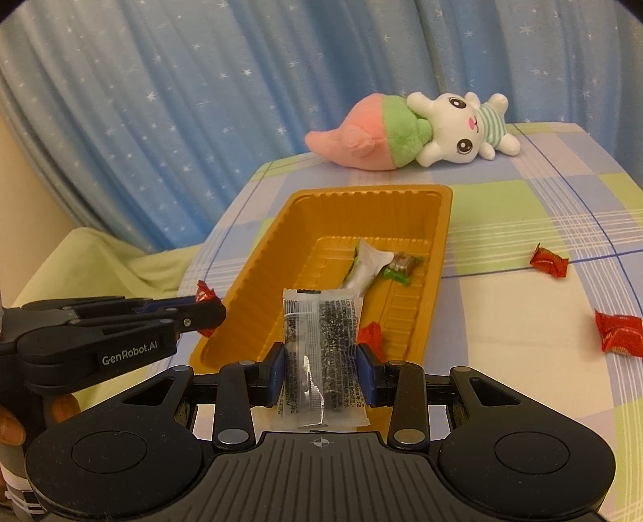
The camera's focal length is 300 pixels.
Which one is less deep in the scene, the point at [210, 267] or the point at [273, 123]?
Measured from the camera, the closer of the point at [210, 267] and the point at [273, 123] is the point at [210, 267].
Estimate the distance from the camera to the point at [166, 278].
The distance from the camera to the point at [166, 278] is 1030mm.
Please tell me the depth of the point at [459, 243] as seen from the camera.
In this image, the depth of the point at [459, 243] is roughly 332mm.
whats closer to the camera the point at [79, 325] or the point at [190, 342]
Looking at the point at [79, 325] and the point at [190, 342], what sits nearer the lens is the point at [79, 325].
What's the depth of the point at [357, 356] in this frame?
The distance from the camera to the point at [357, 356] is 128mm.
